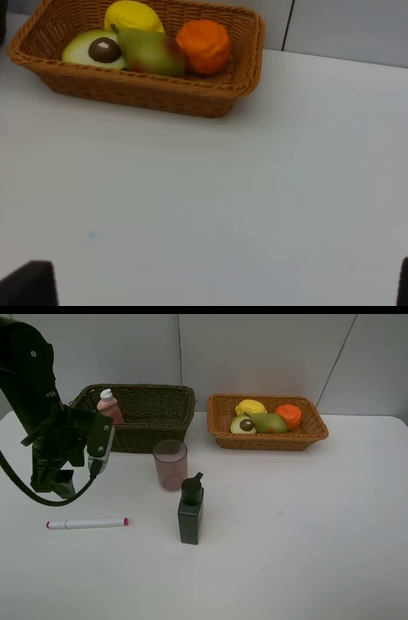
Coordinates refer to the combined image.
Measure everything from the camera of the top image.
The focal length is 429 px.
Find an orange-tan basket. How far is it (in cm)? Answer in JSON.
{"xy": [145, 94], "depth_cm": 51.5}
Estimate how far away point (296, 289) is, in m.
0.40
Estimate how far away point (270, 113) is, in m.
0.57
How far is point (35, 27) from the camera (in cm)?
54.0
